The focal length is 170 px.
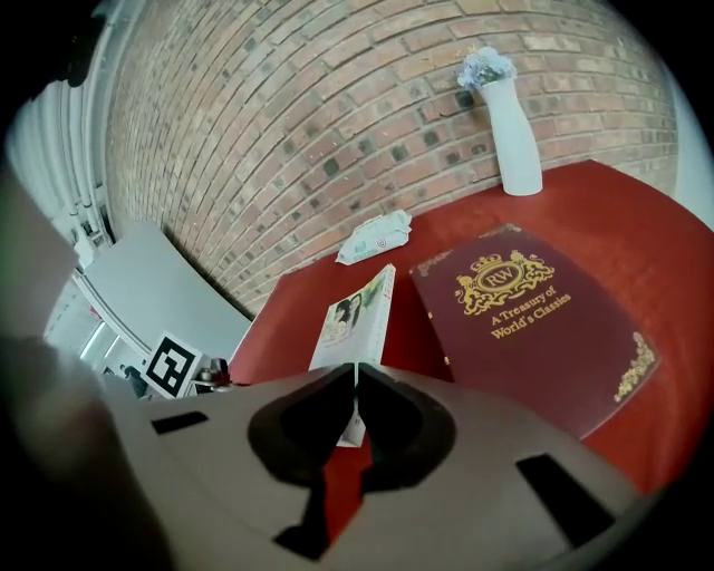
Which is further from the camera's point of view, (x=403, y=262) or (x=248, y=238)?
(x=248, y=238)

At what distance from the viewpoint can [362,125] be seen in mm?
318

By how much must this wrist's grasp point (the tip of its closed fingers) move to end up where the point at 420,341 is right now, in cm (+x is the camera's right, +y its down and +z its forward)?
(8.2, 1.7, 7.9)

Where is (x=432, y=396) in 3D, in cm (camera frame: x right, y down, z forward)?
(3.4, 5.1, 6.4)

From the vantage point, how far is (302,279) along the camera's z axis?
0.552m

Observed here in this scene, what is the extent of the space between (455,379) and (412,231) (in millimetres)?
348

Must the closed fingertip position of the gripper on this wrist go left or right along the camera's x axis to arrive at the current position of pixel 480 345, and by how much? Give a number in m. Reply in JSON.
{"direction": "right", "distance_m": 0.105}

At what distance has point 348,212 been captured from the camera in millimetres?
483

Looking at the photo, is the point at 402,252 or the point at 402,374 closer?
the point at 402,374

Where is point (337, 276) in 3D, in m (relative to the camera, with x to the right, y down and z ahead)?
(-0.048, -0.018, 0.431)

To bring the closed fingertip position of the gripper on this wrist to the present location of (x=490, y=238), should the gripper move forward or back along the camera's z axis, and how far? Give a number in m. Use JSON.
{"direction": "forward", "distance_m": 0.067}

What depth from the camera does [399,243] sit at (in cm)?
35.4

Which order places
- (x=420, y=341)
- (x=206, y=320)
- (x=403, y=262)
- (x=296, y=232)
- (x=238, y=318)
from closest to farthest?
(x=420, y=341) < (x=403, y=262) < (x=296, y=232) < (x=206, y=320) < (x=238, y=318)

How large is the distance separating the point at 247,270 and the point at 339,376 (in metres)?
0.862

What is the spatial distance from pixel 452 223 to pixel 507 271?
227 mm

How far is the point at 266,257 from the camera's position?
67.4 cm

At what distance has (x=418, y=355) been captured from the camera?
17.4 cm

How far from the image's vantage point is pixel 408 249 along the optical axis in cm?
34.1

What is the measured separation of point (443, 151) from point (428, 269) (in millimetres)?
347

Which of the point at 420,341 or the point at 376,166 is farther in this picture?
the point at 376,166

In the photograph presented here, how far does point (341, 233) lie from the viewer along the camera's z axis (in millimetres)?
536

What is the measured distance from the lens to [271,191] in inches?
18.56

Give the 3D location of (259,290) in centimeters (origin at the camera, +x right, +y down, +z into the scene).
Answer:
(-52.8, 4.2, 85.1)

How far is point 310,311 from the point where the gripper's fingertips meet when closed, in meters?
0.286

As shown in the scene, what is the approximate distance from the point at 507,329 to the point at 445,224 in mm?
288

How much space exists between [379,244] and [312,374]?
31.8cm

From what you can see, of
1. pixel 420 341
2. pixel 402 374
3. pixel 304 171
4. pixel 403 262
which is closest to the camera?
pixel 402 374
